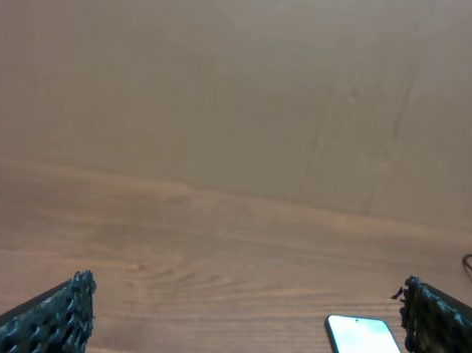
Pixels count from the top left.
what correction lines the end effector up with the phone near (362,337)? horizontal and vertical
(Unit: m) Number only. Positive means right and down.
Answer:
[0.123, 0.244]
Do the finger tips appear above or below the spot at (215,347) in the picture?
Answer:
above
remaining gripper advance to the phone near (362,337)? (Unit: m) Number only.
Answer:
0.177
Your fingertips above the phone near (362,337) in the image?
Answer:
yes
